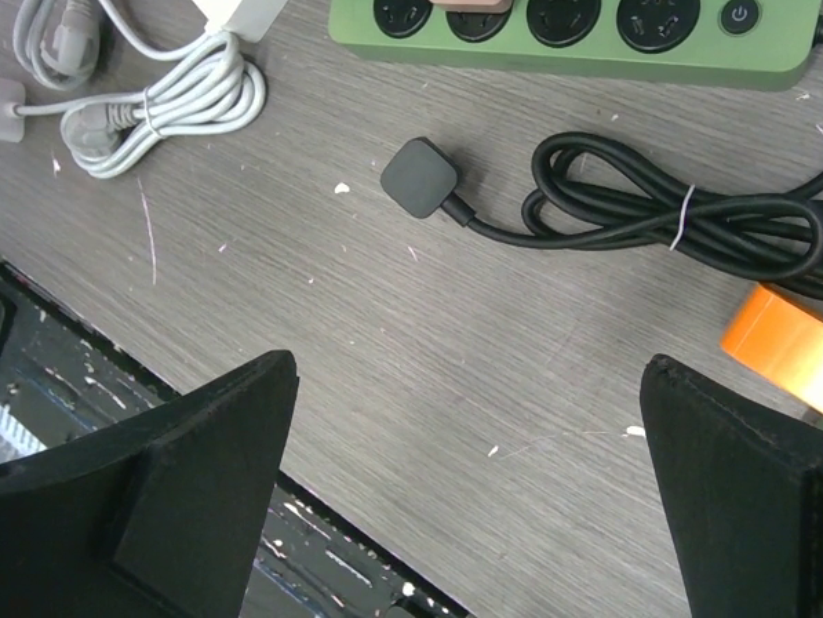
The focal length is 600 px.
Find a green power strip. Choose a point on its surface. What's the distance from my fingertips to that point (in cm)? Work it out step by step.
Where the fingertips would meet: at (463, 366), depth ~ 14.9 cm
Green power strip: at (695, 24), depth ~ 26.4 cm
Forward = object depth - fingertip depth = 26.4 - 14.9 = 11.5 cm
Right of the fingertips ~ 10.1 cm
Down from the fingertips ~ -13.8 cm
Distance = sqrt(forward**2 + right**2 + down**2) = sqrt(11.5**2 + 10.1**2 + (-13.8)**2) = 20.6 cm
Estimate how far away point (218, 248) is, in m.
0.414
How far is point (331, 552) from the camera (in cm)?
38.9
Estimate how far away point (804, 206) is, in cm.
23.7
